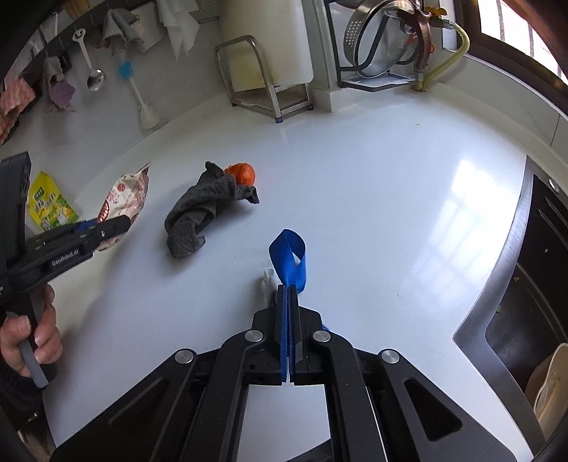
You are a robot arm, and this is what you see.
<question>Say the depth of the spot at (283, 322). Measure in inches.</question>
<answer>Approx. 3.5in</answer>
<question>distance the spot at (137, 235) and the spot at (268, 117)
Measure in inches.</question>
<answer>Approx. 11.8in</answer>
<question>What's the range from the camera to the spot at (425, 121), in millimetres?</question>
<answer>Approx. 273mm</answer>
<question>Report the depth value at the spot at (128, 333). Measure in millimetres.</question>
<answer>Approx. 165mm</answer>
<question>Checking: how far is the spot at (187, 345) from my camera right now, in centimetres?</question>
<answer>Approx. 15.1cm</answer>
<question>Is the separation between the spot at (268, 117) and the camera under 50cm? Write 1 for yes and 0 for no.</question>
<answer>1</answer>
